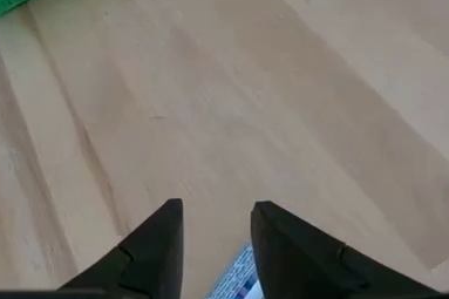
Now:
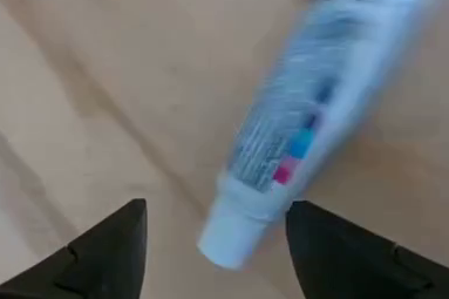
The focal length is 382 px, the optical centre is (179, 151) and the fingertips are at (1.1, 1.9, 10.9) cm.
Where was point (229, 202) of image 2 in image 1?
out of view
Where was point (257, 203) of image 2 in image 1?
out of view
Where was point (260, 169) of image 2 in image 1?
out of view
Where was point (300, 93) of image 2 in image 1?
[236, 281]
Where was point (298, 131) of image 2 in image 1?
out of view
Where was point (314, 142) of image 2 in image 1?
out of view
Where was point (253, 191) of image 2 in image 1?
out of view
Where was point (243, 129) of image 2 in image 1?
[207, 295]
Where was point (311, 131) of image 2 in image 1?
out of view
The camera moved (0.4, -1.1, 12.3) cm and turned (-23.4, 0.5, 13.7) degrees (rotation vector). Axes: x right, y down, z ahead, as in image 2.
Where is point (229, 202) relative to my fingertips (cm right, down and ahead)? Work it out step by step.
In image 1: out of view, so can't triangulate
Depth ≈ 11.2 cm
Right of the camera = (x − centre x) × depth / focal length = (229 − 179) × 11.2 / 382 = 1.5 cm
Down from the camera = (y − centre y) × depth / focal length = (202 − 151) × 11.2 / 382 = 1.5 cm
Offset = (right, down, depth) − fingertips = (1.5, 1.5, 11.2) − (1.1, 1.9, 10.9) = (0.4, -0.4, 0.3) cm
Between the fingers? yes
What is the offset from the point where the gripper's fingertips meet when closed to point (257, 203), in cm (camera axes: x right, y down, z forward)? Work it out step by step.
In image 1: out of view, so can't triangulate
Depth ≈ 10.8 cm
Right of the camera = (x − centre x) × depth / focal length = (257 − 179) × 10.8 / 382 = 2.2 cm
Down from the camera = (y − centre y) × depth / focal length = (203 − 151) × 10.8 / 382 = 1.5 cm
Offset = (right, down, depth) − fingertips = (2.2, 1.5, 10.8) − (1.1, 1.9, 10.9) = (1.1, -0.4, -0.1) cm
Between the fingers? yes
